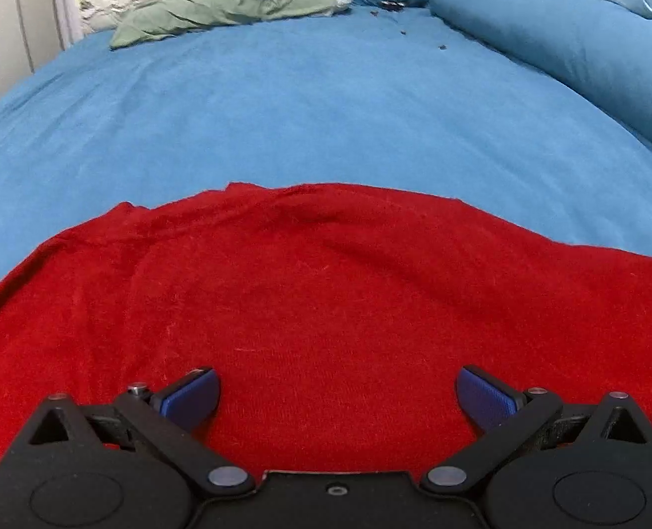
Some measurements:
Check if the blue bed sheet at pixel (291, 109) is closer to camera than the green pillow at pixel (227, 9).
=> Yes
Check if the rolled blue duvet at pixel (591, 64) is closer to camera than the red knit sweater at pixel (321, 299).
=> No
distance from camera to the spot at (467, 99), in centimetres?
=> 35.0 centimetres
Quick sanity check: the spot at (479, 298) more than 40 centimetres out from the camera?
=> No
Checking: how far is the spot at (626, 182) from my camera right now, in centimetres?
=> 23.6 centimetres
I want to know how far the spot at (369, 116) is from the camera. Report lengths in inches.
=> 12.2 inches
